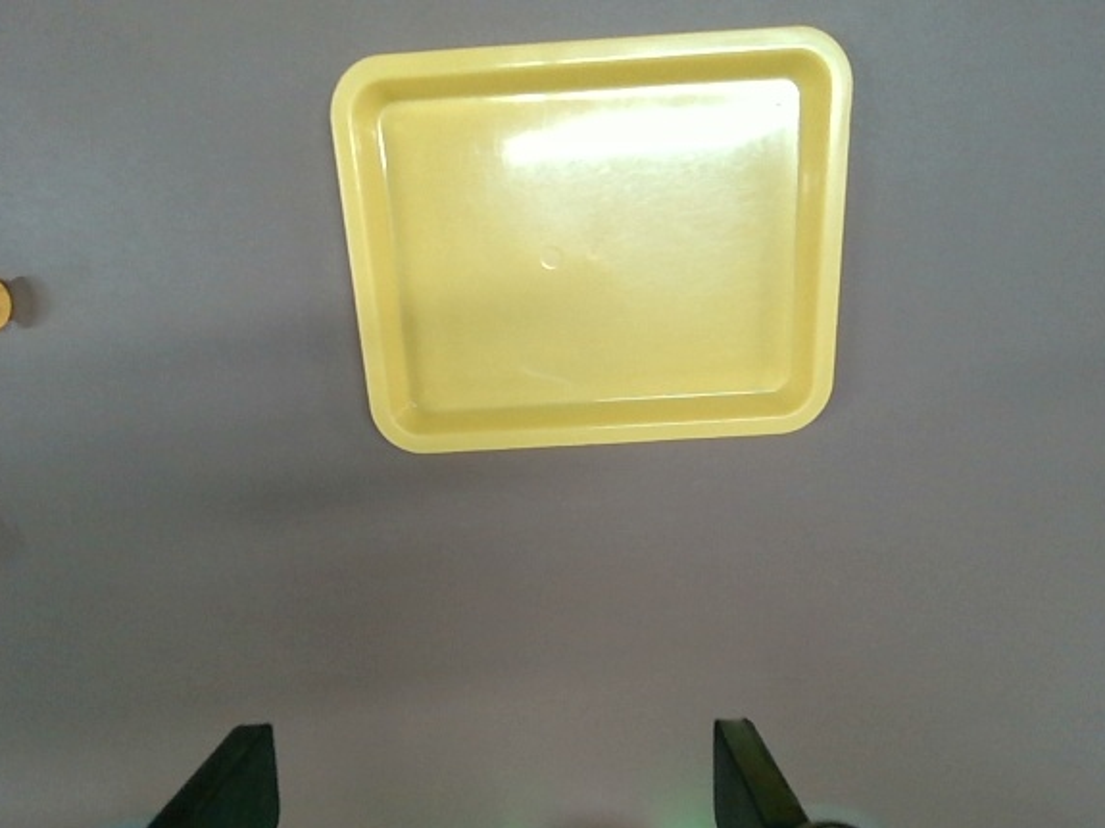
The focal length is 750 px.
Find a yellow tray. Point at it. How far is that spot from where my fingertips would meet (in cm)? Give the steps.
Where the fingertips would meet: pixel (495, 734), depth: about 16.4 cm
Yellow tray: pixel (598, 225), depth: about 52.0 cm
Ahead = object depth - fingertip depth = 52.0 - 16.4 = 35.6 cm
Right of the fingertips: about 4.9 cm
Down from the fingertips: about -22.7 cm
Distance = sqrt(ahead^2 + right^2 + down^2) = sqrt(35.6^2 + 4.9^2 + (-22.7)^2) = 42.5 cm
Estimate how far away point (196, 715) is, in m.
0.657
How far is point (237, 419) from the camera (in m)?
0.568
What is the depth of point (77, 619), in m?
0.626
